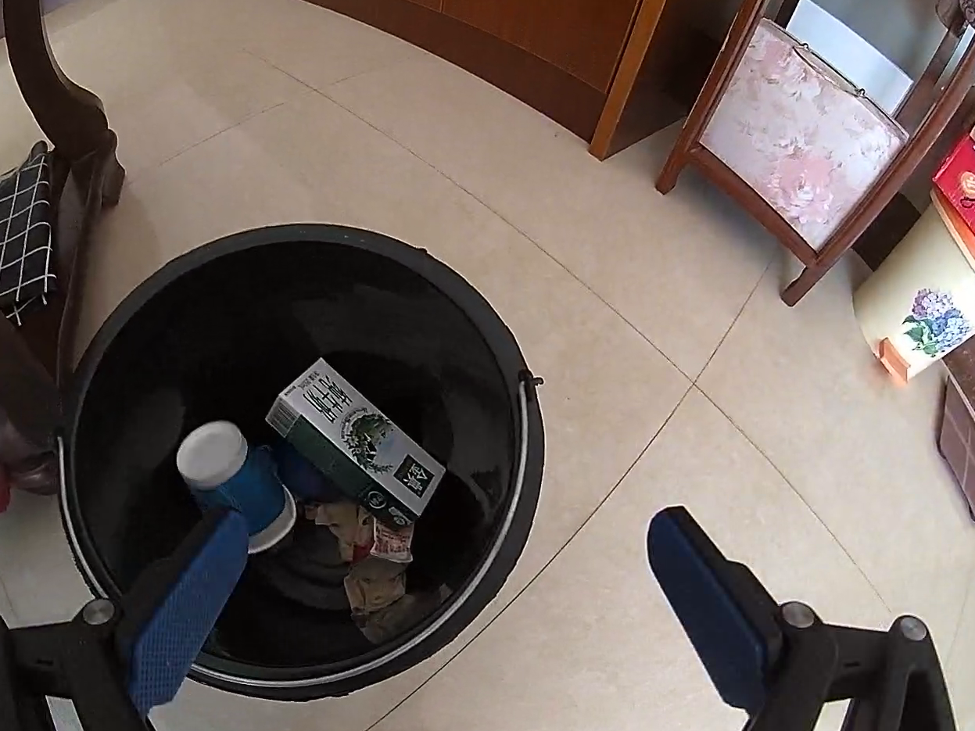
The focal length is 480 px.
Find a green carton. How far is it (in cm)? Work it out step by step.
Location: (356, 438)
Edge pixels: (288, 386), (425, 508)
Size in the image = sqrt((425 - 288)^2 + (508 - 386)^2) = 183 px
Real size: about 12.8 cm
Distance = focal length * real size / size in the image = 480 * 12.8 / 183 = 33.6 cm
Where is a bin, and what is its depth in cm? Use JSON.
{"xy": [301, 457], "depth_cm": 35.7}
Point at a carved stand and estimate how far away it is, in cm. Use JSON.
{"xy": [742, 48], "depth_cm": 43.8}
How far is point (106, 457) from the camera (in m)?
0.212
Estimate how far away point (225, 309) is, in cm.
27.5
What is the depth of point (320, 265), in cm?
27.0
